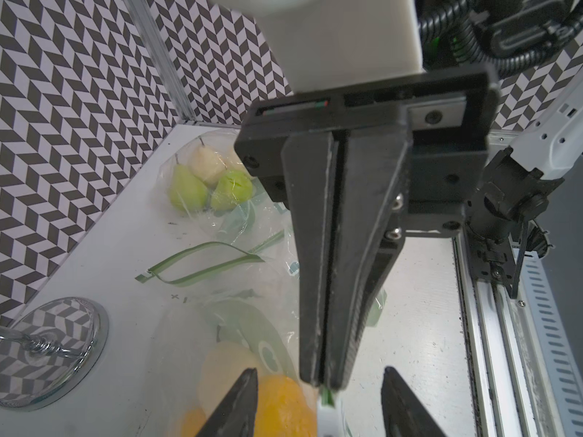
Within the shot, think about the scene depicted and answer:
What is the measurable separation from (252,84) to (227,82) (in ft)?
0.23

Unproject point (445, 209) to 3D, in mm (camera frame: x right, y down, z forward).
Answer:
(74, -4, 117)

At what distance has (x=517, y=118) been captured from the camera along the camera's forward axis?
54.9 centimetres

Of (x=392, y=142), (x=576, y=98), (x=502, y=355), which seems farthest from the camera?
(x=502, y=355)

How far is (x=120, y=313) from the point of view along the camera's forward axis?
1.297ft

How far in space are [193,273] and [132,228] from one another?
0.596 feet

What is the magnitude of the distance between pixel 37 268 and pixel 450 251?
28.40 inches

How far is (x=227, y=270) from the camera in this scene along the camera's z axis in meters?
0.42

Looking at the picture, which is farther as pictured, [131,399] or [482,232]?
[482,232]

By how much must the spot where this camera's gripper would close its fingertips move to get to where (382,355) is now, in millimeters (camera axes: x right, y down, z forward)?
(122, 123, 235)

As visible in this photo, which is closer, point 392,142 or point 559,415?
point 392,142

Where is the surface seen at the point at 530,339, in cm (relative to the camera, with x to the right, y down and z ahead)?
(32.3, 15.4, 31.6)

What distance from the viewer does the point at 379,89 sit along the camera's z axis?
0.10 metres

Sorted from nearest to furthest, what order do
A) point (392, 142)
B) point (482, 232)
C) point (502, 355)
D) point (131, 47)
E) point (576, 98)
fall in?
point (392, 142)
point (576, 98)
point (502, 355)
point (482, 232)
point (131, 47)

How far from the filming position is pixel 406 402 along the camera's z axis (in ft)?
0.23

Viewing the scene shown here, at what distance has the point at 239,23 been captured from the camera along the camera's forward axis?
560mm

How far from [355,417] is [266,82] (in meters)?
0.66

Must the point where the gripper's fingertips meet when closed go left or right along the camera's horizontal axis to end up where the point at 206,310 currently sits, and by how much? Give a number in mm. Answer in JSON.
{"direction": "left", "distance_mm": 137}

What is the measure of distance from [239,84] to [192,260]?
45.4 centimetres

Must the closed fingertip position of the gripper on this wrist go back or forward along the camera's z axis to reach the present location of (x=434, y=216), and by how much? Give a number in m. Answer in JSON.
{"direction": "forward", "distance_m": 0.025}

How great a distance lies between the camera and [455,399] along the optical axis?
0.29 metres

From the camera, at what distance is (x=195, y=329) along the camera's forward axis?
37.0cm

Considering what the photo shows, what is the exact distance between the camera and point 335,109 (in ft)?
0.32

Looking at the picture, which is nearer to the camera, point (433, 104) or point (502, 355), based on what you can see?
point (433, 104)

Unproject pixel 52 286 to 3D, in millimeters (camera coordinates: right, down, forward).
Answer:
(-419, 113, 435)

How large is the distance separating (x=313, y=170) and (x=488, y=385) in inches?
15.03

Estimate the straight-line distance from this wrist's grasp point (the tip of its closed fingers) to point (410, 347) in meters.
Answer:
0.31
